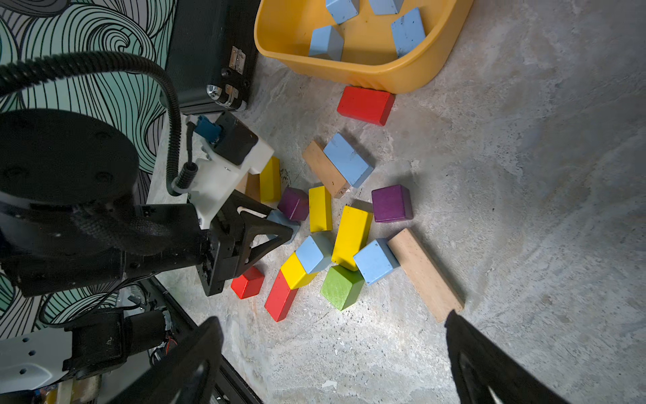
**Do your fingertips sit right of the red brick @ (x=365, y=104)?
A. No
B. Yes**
A

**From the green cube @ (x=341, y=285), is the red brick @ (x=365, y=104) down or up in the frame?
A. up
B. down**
A

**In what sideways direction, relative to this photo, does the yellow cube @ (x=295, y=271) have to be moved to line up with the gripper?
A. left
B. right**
B

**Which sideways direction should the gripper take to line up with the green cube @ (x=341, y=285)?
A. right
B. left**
A

